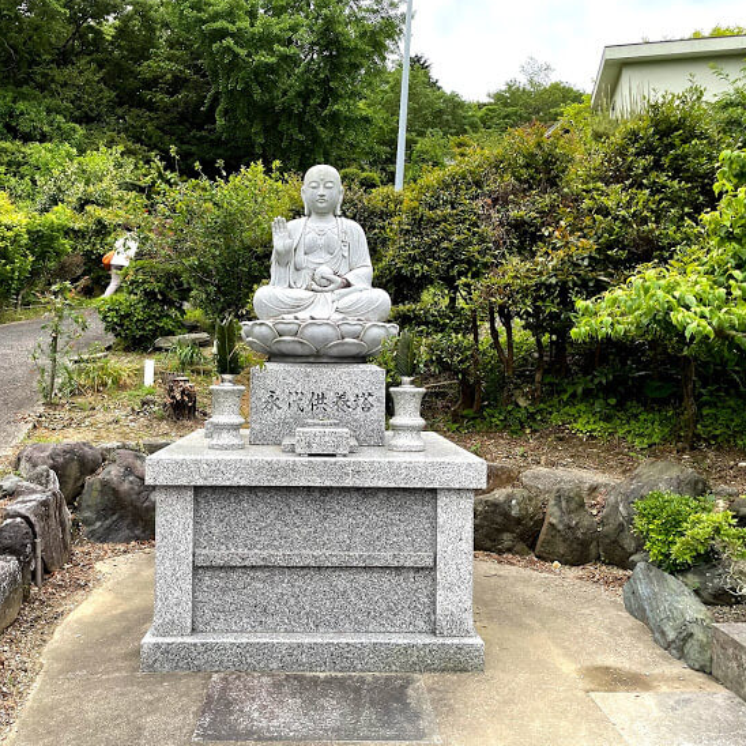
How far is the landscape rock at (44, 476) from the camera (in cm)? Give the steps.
Edge pixels: (25, 475), (59, 490)
Actual size ≈ 31.1 cm
Size in pixels = √((59 - 25)² + (490 - 475)²) = 37 px
Focal length ≈ 690 px
Distance from the camera = focal length · actual size / size in pixels = 690 · 31.1 / 37 = 580.0 cm
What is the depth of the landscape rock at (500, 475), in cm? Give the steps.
Edge pixels: (487, 472), (519, 472)
Actual size ≈ 30.7 cm
Size in pixels = 519 - 487 = 32 px
Distance from the camera = focal length · actual size / size in pixels = 690 · 30.7 / 32 = 662.0 cm
